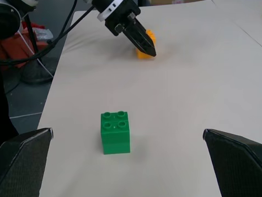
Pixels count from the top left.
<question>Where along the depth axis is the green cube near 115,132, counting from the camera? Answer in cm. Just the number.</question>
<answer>22</answer>
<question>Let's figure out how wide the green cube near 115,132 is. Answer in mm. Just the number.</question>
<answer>28</answer>
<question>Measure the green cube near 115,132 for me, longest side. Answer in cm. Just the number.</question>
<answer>4</answer>
